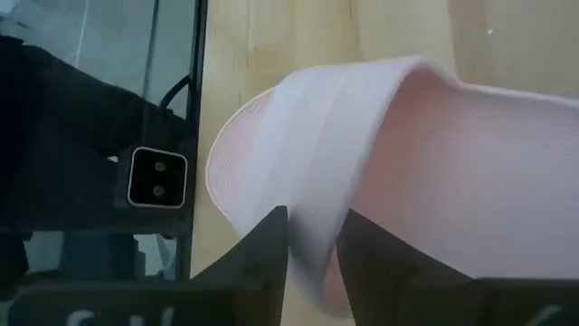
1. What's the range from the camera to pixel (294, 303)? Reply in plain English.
Pixel (294, 303) sits about 6.5in away.
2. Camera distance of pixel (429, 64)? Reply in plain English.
I'd estimate 4.2in.
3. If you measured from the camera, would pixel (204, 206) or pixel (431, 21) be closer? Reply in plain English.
The closer one is pixel (431, 21).
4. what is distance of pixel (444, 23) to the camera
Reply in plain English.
Maybe 5.6in.
